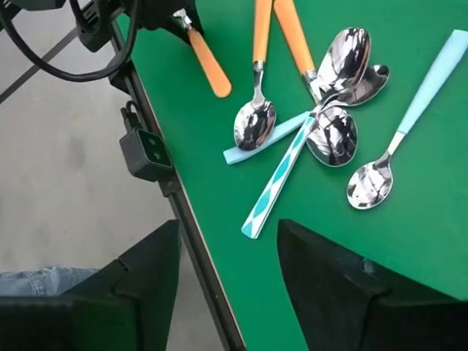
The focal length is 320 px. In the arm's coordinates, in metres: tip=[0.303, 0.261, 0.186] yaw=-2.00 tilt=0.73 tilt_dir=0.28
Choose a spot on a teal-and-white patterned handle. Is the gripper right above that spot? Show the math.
Teal-and-white patterned handle: pixel (253, 225)
Spot straight below the gripper: (320, 232)
Error right in the image: about -0.056 m
Error up in the image: about 0.006 m
Image right, in the arm's axes = (cos(yaw), sin(yaw)) = (cos(-2.00), sin(-2.00)) = (-0.416, -0.909)
Image up, in the arm's axes = (-sin(yaw), cos(yaw)) = (0.909, -0.416)
Move = error right * image right + error up * image up = -0.056 * (-0.416, -0.909) + 0.006 * (0.909, -0.416) = (0.029, 0.048) m
Goal = tip + move = (0.303, 0.261) + (0.029, 0.048) = (0.332, 0.309) m
Length of the move = sqrt(0.029^2 + 0.048^2) = 0.056 m
Lined up (within 0.02 m)? 0.056 >= 0.02, so no
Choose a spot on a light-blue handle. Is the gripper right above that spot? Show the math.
Light-blue handle: pixel (454, 48)
Spot straight below the gripper: (320, 232)
Error right in the image: about 0.106 m
Error up in the image: about 0.139 m
Image right, in the arm's axes = (cos(yaw), sin(yaw)) = (cos(-2.00), sin(-2.00)) = (-0.416, -0.909)
Image up, in the arm's axes = (-sin(yaw), cos(yaw)) = (0.909, -0.416)
Move = error right * image right + error up * image up = 0.106 * (-0.416, -0.909) + 0.139 * (0.909, -0.416) = (0.082, -0.154) m
Goal = tip + move = (0.303, 0.261) + (0.082, -0.154) = (0.385, 0.107) m
Length of the move = sqrt(0.082^2 + (-0.154)^2) = 0.174 m
Lined up (within 0.02 m)? 0.174 >= 0.02, so no
